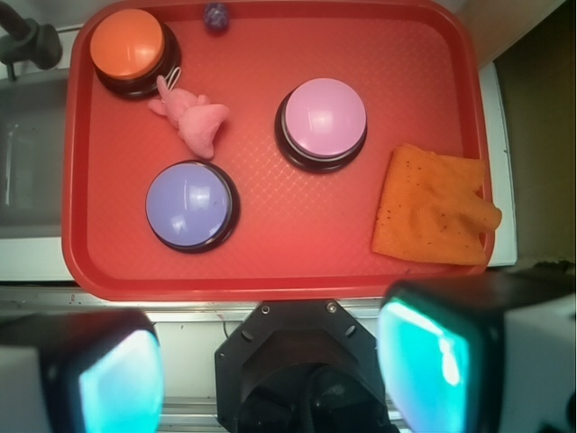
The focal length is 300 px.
Checking: how far is the red tray at (270, 287) from my camera right now? I need it in m.
Answer:
0.277 m
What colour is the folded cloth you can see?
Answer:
The folded cloth is orange.
How far does the orange cloth at (432, 207) lie from the point of view of this shot? I need it in m.
Answer:
0.274 m
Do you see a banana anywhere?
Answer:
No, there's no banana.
depth of the small purple ball at (215, 15)
I need it in m.
Answer:
0.283 m
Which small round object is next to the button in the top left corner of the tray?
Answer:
A small, dark purple ball is next to that button.
Could you work out the distance between the red tray at (270, 287) and the small purple ball at (215, 15)? I need it in m.
Answer:
0.270 m
